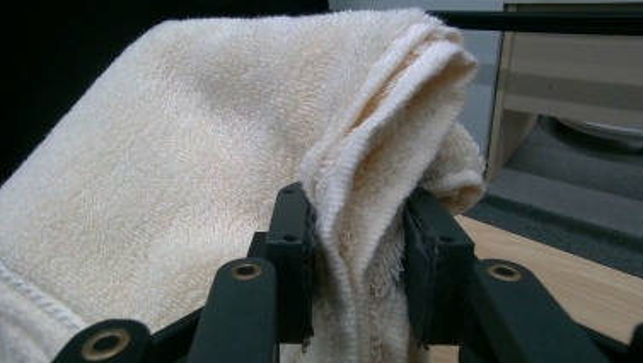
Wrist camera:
Q1. Work out which of pixel x=268, y=282 and pixel x=283, y=174 is closer to the camera. Answer in a sentence.
A1. Pretty sure it's pixel x=268, y=282.

Q2. Order pixel x=19, y=225 and pixel x=318, y=350 by distance to the camera: which is closest? Answer in a sentence.
A2. Pixel x=318, y=350 is closest.

Q3. Depth of pixel x=278, y=254 from the viewer? Tell me briefly.
A3. 74mm or so.

Q4. What's the distance from my viewpoint to pixel x=408, y=17? Tell me briefly.
A4. About 90mm from the camera.

Q5. Measure how far pixel x=318, y=350 and pixel x=550, y=266 are from each other. Tell me briefly.
A5. Just about 413mm.

Q6. depth from camera for pixel x=550, y=266
Answer in a sentence.
A6. The depth is 406mm.

